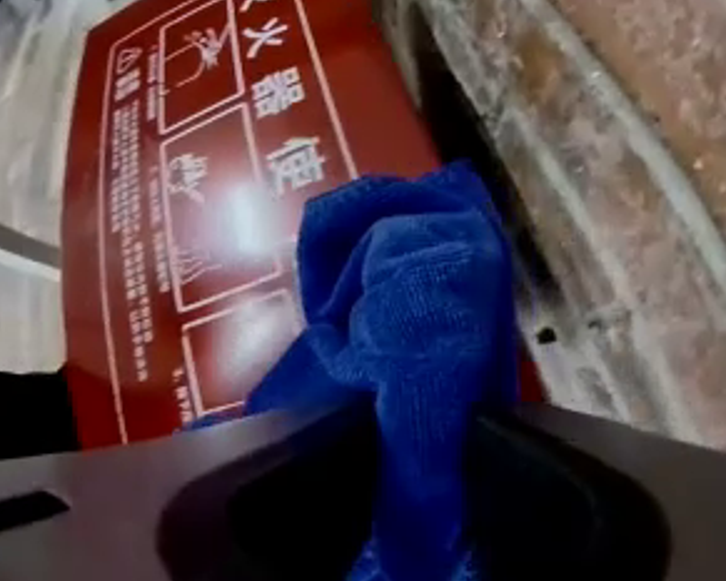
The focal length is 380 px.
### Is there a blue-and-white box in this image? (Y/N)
N.

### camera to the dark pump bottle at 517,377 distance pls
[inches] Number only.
Not in frame.

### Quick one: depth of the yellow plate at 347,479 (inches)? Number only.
Not in view.

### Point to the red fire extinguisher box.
175,188

